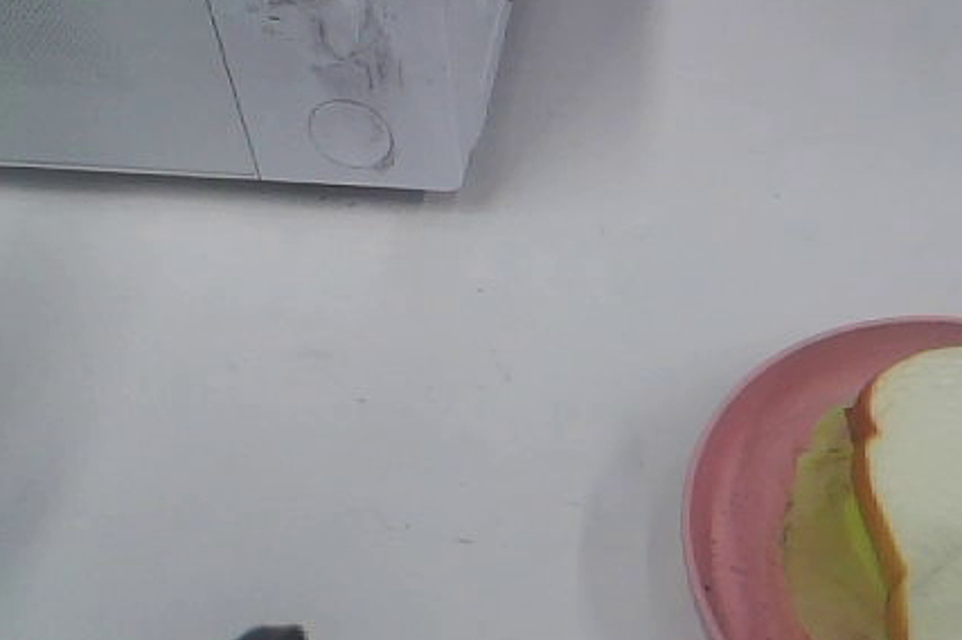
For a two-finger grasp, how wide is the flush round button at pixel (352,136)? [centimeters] 3.6
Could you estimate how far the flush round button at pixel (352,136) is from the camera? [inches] 19.4
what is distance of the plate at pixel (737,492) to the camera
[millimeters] 421
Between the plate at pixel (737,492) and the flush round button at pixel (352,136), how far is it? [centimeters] 23.3
